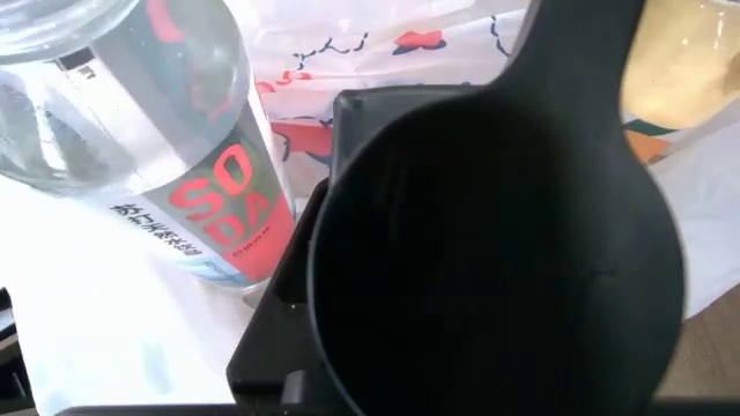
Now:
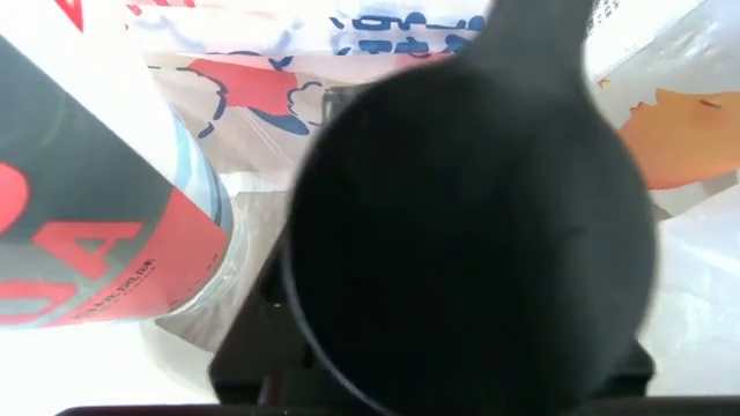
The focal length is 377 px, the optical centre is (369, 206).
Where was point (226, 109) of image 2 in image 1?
[290, 153]
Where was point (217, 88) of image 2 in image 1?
[285, 140]
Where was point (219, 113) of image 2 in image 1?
[285, 157]
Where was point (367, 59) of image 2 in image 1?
hidden
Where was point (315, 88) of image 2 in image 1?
hidden
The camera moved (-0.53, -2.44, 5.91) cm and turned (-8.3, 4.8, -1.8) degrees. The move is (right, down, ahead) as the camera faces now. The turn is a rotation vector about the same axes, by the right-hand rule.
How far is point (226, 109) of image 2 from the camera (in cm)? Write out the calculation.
Match in image 1: (290, 153)
Lens distortion: small
With the camera's turn undone = (290, 153) rotated by (8.3, -4.8, 1.8) degrees = (256, 91)
Disparity in x = 256 - 226 = 30 px
Pixels from centre = 256 - 369 = -113 px
Depth = (focal length × move right - pixels from centre × move ahead) / disparity = (377 × (-0.53) - (-113) × 5.91) / 30 = (-199.81 - (-667.83)) / 30 = 468.02 / 30 = 15.6 cm
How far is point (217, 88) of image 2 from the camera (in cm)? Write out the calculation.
Match in image 1: (285, 140)
Lens distortion: small
With the camera's turn undone = (285, 140) rotated by (8.3, -4.8, 1.8) degrees = (250, 76)
Disparity in x = 250 - 217 = 33 px
Pixels from centre = 250 - 369 = -119 px
Depth = (focal length × move right - pixels from centre × move ahead) / disparity = (377 × (-0.53) - (-119) × 5.91) / 33 = (-199.81 - (-703.29)) / 33 = 503.48 / 33 = 15.3 cm
